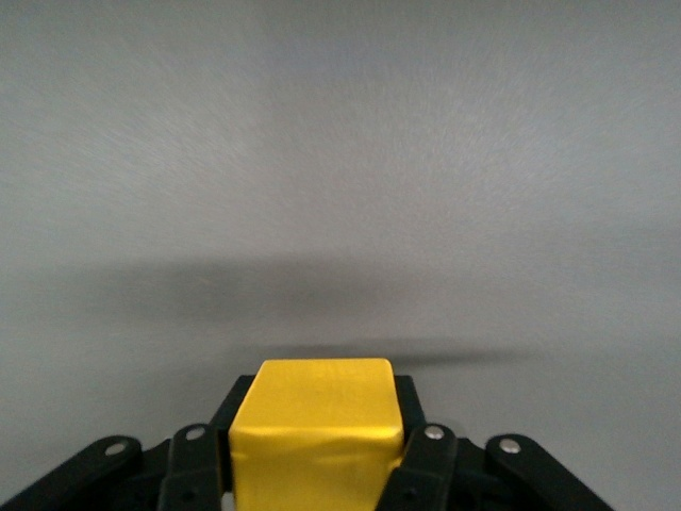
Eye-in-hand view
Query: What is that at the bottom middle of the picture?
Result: It's a shiny yellow block-shaped object between black gripper parts.
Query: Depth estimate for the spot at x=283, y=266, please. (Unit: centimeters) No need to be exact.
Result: Approximately 20 centimeters.
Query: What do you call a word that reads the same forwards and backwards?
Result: A palindrome
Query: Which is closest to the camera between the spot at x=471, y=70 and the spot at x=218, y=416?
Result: The spot at x=218, y=416.
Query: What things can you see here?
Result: A yellow block, black gripper parts and a grey surface
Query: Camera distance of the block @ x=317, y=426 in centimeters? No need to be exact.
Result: Approximately 12 centimeters.
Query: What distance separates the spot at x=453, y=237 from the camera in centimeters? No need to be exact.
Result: Approximately 20 centimeters.
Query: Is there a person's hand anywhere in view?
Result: No, there isn't.
